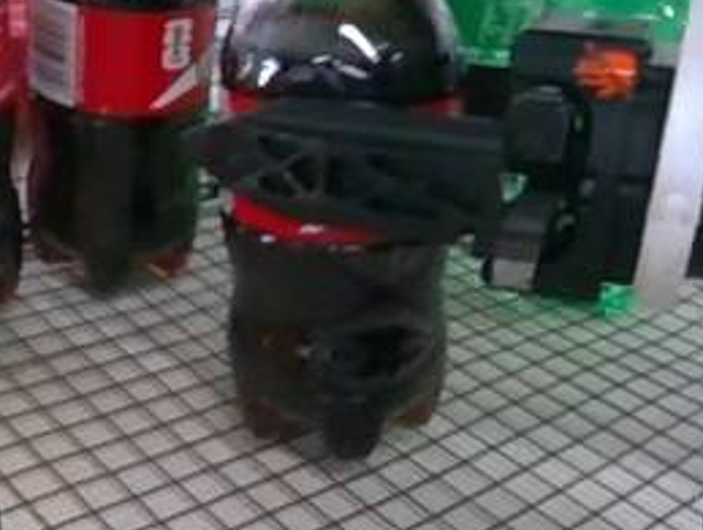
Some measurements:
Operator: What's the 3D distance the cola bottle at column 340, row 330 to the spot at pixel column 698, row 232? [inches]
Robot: 3.4 in
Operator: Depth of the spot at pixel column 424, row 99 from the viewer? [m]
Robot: Estimated at 0.260 m.
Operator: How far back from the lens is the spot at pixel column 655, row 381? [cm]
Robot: Depth: 36.6 cm.
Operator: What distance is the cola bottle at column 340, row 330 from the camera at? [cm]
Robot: The depth is 27.2 cm.
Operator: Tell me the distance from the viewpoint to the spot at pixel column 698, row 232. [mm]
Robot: It's about 235 mm away.
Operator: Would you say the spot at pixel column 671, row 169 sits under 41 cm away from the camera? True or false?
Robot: true
